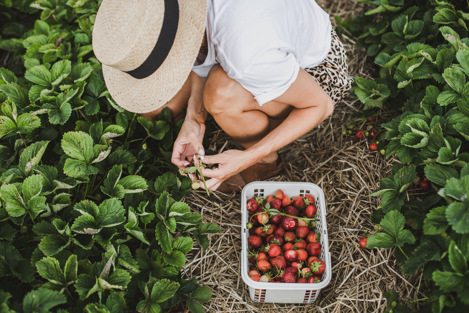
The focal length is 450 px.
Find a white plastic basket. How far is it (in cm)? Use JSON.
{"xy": [321, 228], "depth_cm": 136.2}
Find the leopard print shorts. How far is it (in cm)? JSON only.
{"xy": [334, 71], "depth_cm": 133.3}
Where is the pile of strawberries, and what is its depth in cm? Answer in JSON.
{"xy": [283, 239], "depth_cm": 136.1}
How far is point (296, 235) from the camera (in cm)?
137.7
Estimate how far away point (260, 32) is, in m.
1.065
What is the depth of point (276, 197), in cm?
142.8
